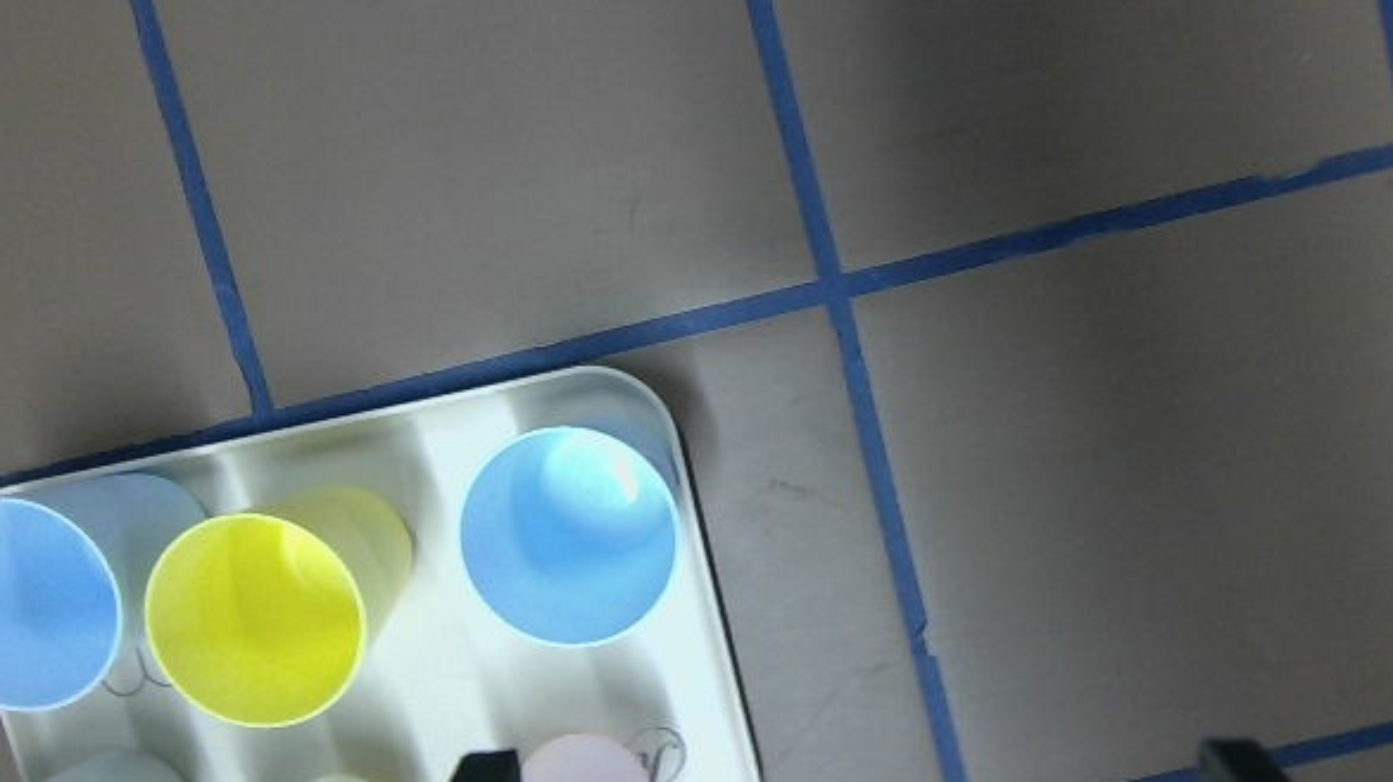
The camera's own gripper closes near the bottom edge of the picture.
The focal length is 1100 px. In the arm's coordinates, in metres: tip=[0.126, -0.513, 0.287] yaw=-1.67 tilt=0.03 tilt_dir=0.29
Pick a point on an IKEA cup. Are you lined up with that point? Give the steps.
IKEA cup: pixel (86, 531)
Where the gripper would land: (811, 452)
Offset right in the picture ≈ -0.251 m
Offset up in the picture ≈ -0.009 m
Picture right, in the arm's axes = (cos(yaw), sin(yaw)) = (cos(-1.67), sin(-1.67)) = (-0.099, -0.995)
Picture up, in the arm's axes = (-sin(yaw), cos(yaw)) = (0.995, -0.099)
Move = offset right * picture right + offset up * picture up = -0.251 * (-0.099, -0.995) + (-0.009) * (0.995, -0.099) = (0.016, 0.251) m
New position = tip + move = (0.126, -0.513) + (0.016, 0.251) = (0.142, -0.262) m
Distance to move = sqrt(0.016^2 + 0.251^2) = 0.252 m
Lined up (within 0.02 m)? 0.252 >= 0.02, so no
